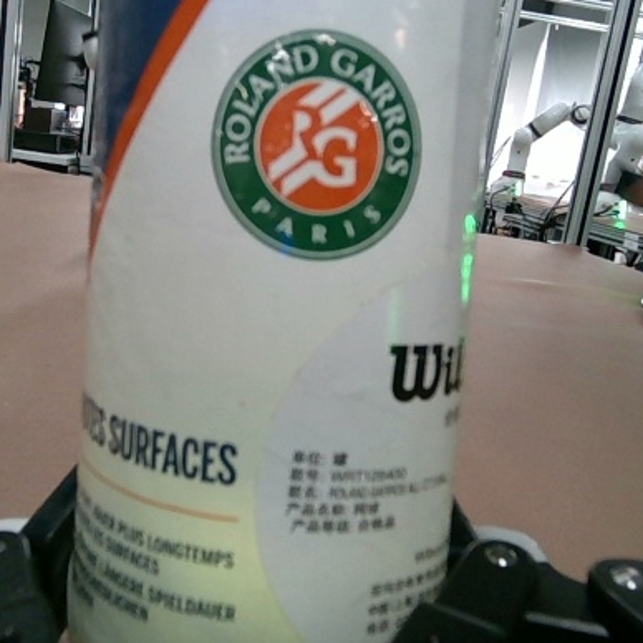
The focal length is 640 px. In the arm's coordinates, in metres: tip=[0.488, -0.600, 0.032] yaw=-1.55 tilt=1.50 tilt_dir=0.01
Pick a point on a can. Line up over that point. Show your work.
Can: at (300, 5)
Spot straight below the gripper: (242, 630)
Gap right in the image ≈ -0.003 m
Gap up in the image ≈ -0.065 m (measured parallel to the ground, though from here the point appears above the landing spot)
Image right, in the arm's axes = (cos(yaw), sin(yaw)) = (cos(-1.55), sin(-1.55)) = (0.021, -1.000)
Image up, in the arm's axes = (-sin(yaw), cos(yaw)) = (1.000, 0.021)
Move = gap right · image right + gap up · image up = -0.003 · (0.021, -1.000) + (-0.065) · (1.000, 0.021) = (-0.065, 0.002) m
New position = tip + move = (0.488, -0.600) + (-0.065, 0.002) = (0.423, -0.598) m
Distance to move = √((-0.065)² + 0.002²) = 0.065 m
Already lined up (within 0.02 m)? 0.065 ≥ 0.02, so no
